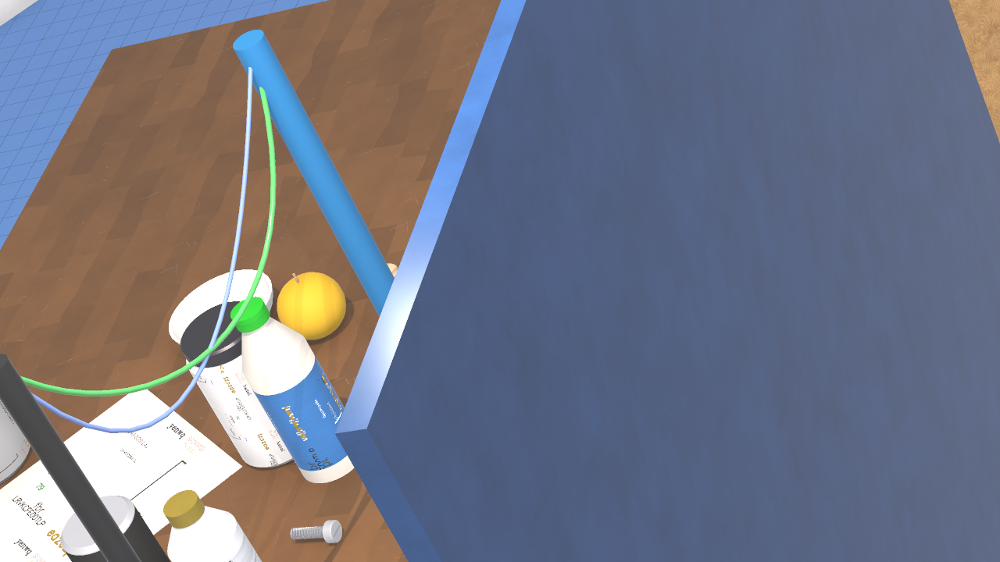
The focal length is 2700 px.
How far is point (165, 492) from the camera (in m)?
2.381
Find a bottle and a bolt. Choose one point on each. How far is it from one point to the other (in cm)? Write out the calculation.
Bottle: pixel (293, 393), depth ≈ 224.4 cm
Bolt: pixel (324, 531), depth ≈ 222.1 cm
Difference in the image plane ≈ 11.7 cm
Depth difference = 224.4 - 222.1 = 2.3 cm
Distance = sqrt(difference in the image plane^2 + depth difference^2) = sqrt(11.7^2 + 2.3^2) = 11.9 cm
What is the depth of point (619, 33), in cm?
193.0
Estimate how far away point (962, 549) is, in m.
2.535
